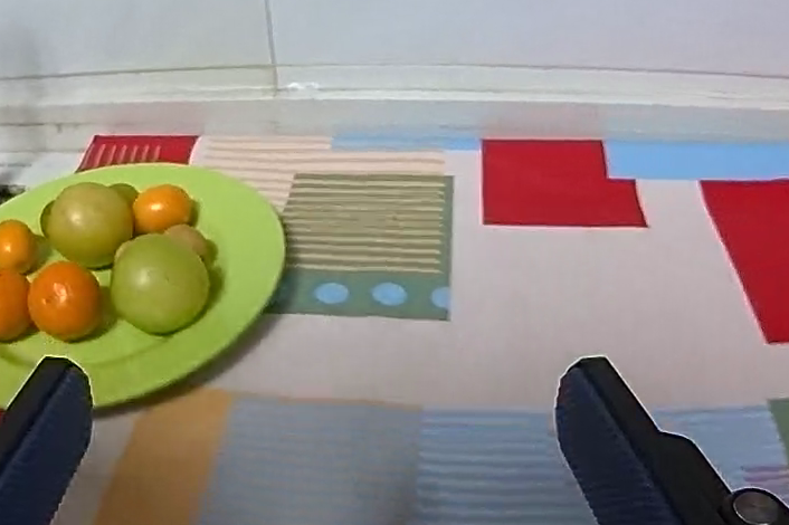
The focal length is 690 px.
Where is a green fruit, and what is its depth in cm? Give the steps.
Location: (161, 282)
Edges: (117, 263), (204, 307)
Apparent size = sqrt((204 - 117)^2 + (307 - 263)^2) = 97 px
Actual size: about 4.8 cm
Depth = focal length * actual size / apparent size = 690 * 4.8 / 97 = 34.1 cm
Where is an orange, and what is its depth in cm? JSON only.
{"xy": [63, 292], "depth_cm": 32.8}
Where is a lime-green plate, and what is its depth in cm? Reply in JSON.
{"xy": [124, 362], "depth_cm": 31.8}
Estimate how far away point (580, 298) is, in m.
0.347
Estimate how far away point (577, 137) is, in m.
0.463
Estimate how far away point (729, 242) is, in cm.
36.8
